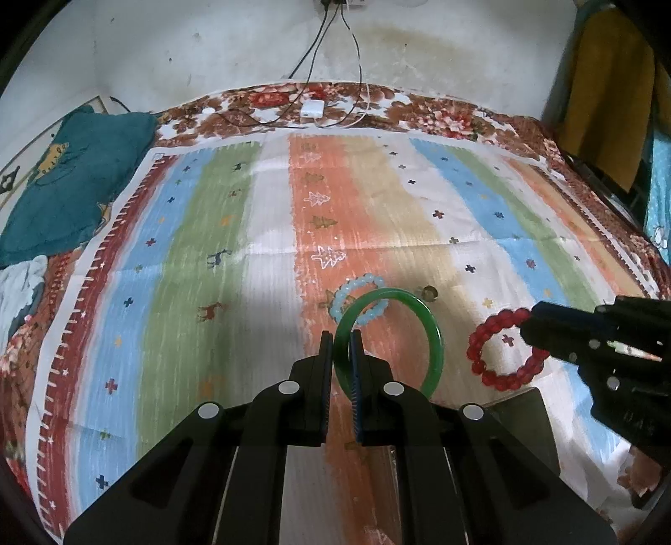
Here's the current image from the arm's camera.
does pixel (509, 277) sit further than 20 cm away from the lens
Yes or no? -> yes
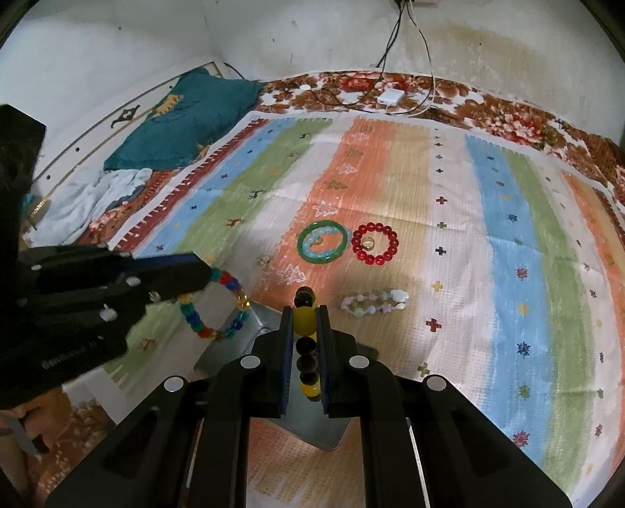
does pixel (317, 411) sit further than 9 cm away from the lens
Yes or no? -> yes
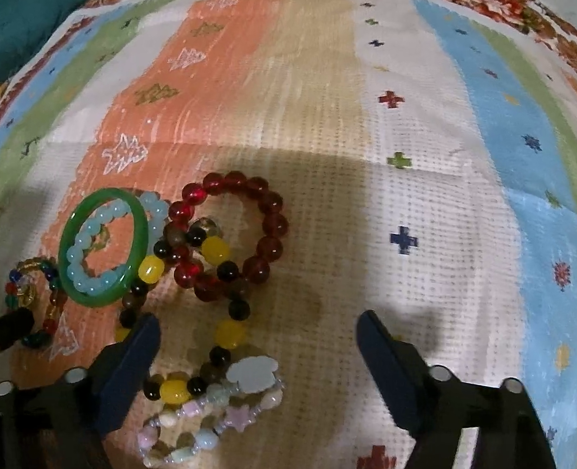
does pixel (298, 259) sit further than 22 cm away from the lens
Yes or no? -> no
